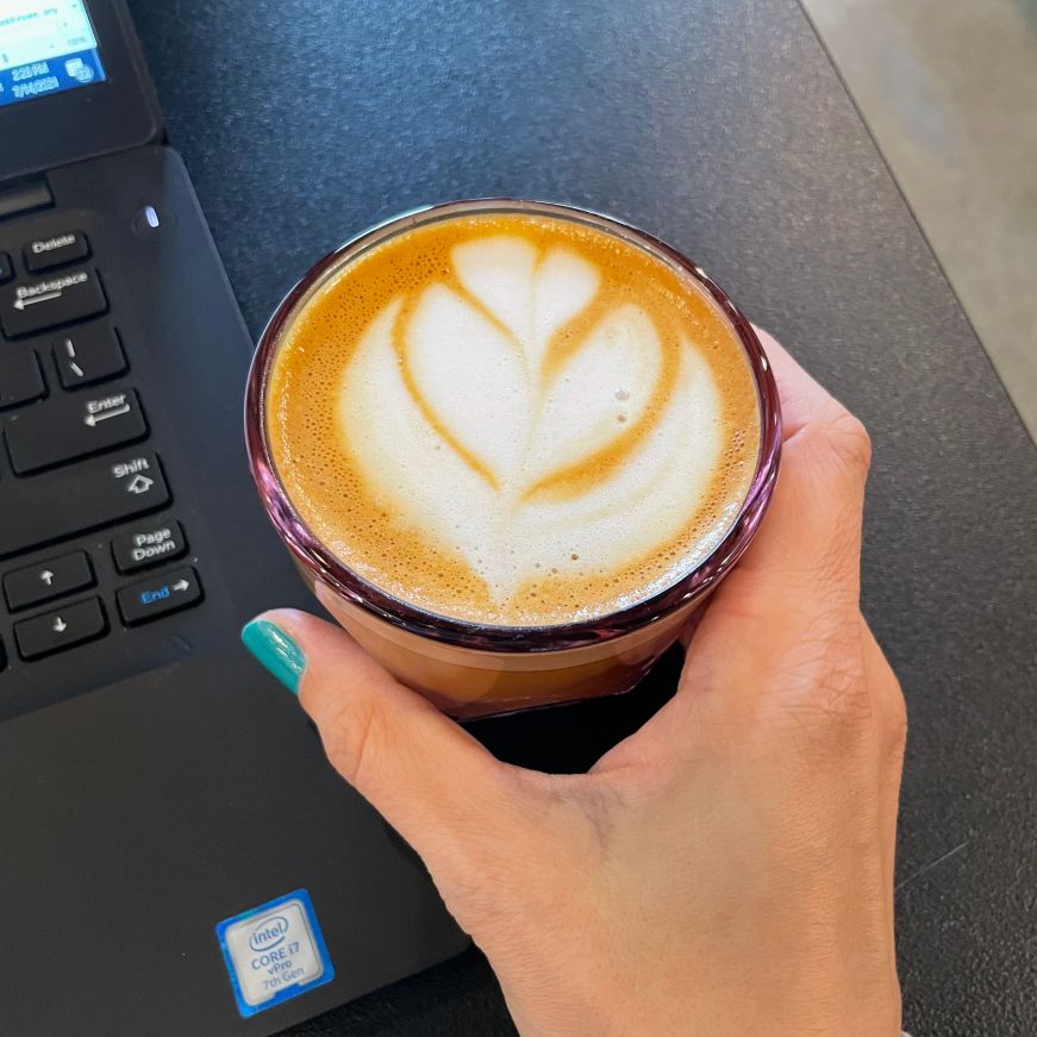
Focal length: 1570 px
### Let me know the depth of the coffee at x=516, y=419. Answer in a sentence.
It's about 24.9 centimetres away.

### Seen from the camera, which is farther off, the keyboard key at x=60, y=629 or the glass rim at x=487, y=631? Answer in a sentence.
The keyboard key is deeper.

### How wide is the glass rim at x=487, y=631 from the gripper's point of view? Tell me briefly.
roughly 7.9 centimetres

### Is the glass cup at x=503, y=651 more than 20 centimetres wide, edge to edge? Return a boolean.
false

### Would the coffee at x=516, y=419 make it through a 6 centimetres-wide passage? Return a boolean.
false

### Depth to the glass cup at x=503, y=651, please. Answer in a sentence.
The glass cup at x=503, y=651 sits about 22.8 centimetres away.

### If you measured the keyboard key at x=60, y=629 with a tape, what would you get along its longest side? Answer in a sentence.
I'd guess 1.5 centimetres.

